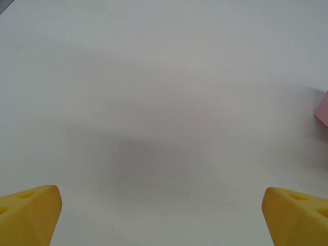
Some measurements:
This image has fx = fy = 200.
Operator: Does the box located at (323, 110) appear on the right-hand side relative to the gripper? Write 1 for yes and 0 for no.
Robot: 1
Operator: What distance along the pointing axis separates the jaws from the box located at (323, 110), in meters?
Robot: 0.172 meters
